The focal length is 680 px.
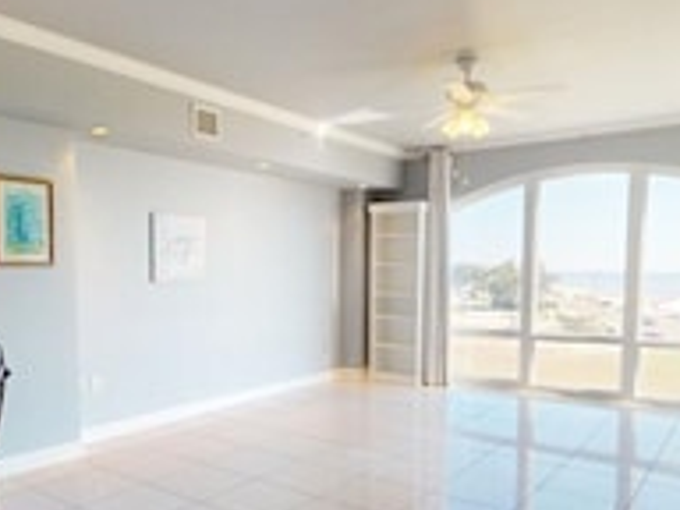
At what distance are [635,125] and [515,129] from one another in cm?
101

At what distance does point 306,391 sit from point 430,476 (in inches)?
107

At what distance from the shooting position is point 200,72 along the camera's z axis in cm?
462

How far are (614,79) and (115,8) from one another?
10.9 feet

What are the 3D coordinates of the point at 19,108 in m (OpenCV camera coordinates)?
(-1.88, -0.81, 3.87)

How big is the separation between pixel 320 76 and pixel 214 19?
1.18m

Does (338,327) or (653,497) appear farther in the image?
(338,327)

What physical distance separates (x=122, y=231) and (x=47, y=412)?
1560 mm

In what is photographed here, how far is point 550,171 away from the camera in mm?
6798

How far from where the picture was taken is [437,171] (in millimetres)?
7191

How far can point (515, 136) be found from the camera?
6736 mm

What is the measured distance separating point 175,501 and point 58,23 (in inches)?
107

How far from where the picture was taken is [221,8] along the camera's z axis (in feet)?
11.5

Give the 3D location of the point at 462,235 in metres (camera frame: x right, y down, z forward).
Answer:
(1.21, -0.13, 7.32)

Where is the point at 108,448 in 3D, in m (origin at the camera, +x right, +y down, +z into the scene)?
(-1.74, 1.45, 4.76)

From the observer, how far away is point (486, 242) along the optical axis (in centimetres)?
721

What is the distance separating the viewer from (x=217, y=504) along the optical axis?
3.68m

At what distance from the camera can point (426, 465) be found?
4.49 meters

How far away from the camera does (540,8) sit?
3.63 m
